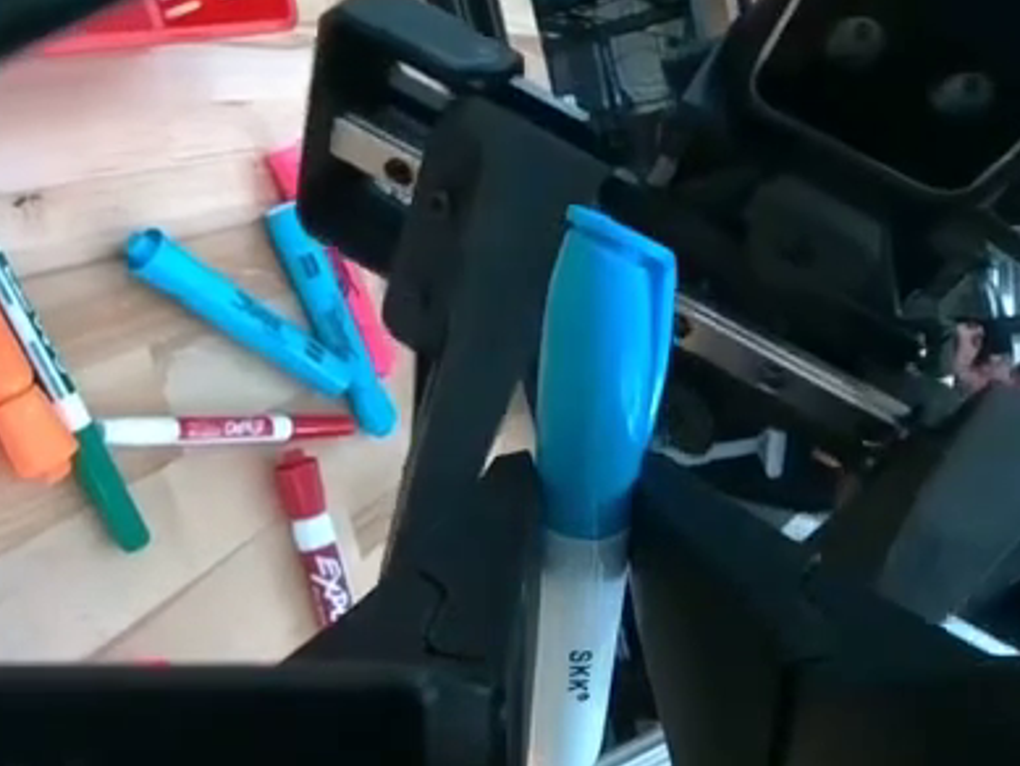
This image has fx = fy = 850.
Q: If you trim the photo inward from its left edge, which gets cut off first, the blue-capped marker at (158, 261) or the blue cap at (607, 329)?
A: the blue-capped marker
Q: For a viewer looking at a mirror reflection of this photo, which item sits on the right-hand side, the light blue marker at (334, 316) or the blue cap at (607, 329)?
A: the light blue marker
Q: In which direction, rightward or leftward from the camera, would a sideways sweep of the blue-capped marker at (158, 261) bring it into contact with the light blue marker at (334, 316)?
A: rightward
